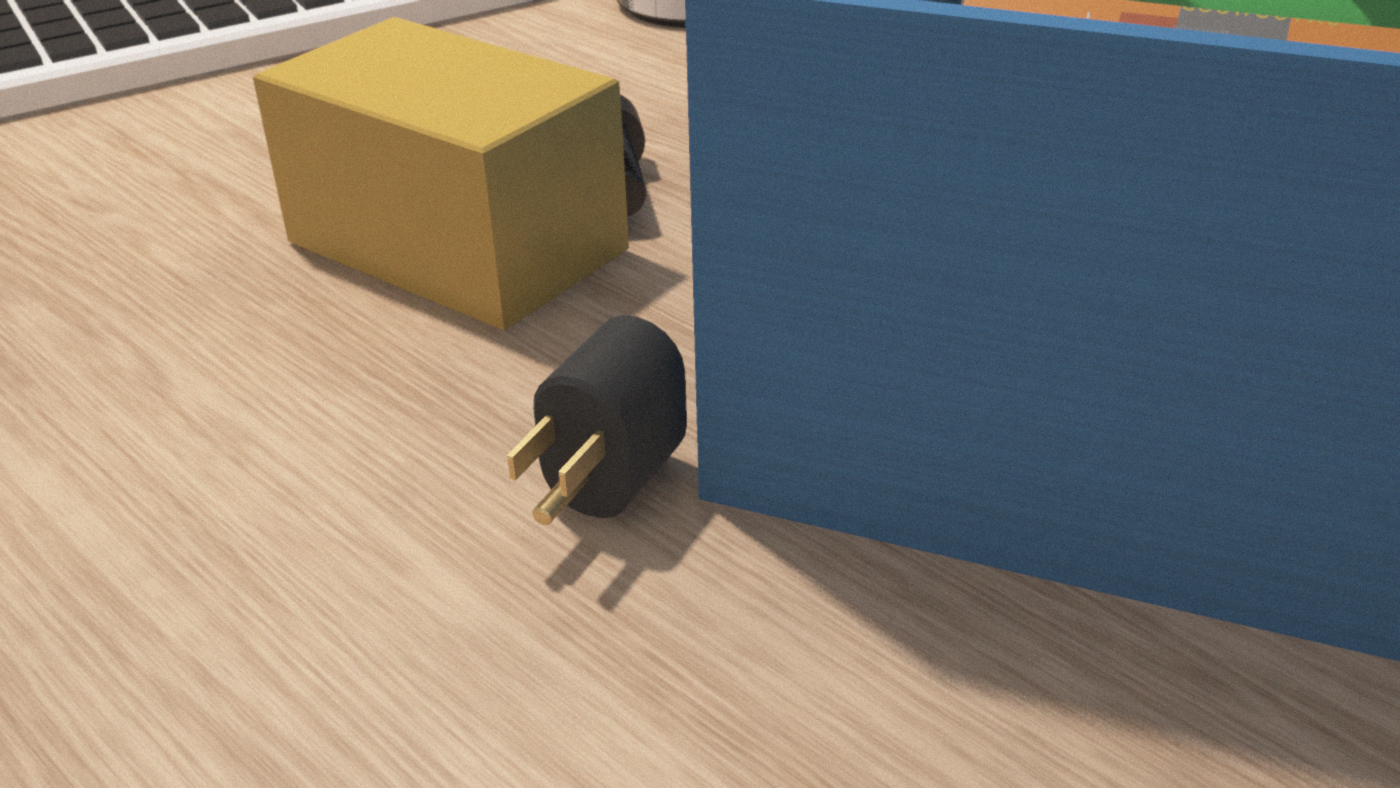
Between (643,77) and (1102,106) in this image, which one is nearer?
(1102,106)

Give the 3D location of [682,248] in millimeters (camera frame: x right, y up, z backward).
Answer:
(-5, 43, -419)

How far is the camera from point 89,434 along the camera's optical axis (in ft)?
1.145

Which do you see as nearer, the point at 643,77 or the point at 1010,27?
the point at 1010,27

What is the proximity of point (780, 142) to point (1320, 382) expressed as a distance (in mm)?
107

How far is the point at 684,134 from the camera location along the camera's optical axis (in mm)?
484

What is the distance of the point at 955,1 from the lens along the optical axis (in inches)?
18.37

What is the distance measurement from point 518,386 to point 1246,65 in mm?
198

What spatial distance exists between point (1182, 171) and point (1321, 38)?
0.093 m

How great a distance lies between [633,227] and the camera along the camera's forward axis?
430 millimetres

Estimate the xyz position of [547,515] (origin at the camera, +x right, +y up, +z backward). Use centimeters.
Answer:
(-3.2, -2.6, -29.8)

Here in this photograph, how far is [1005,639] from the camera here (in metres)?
0.285

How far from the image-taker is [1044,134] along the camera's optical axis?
24.5 cm

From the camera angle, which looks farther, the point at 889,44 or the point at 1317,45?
the point at 889,44

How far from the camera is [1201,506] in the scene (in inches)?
10.83

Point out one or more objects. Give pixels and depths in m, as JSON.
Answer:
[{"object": "block", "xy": [448, 166], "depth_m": 0.363}]

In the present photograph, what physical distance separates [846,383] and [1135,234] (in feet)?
0.222

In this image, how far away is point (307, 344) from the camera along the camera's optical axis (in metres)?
0.381
